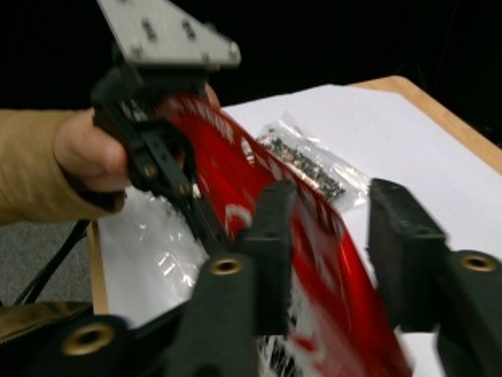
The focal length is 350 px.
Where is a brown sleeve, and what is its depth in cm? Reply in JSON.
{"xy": [16, 189], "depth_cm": 26.5}
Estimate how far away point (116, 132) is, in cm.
21.0
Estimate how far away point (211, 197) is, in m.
0.206
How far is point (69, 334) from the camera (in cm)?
5.6
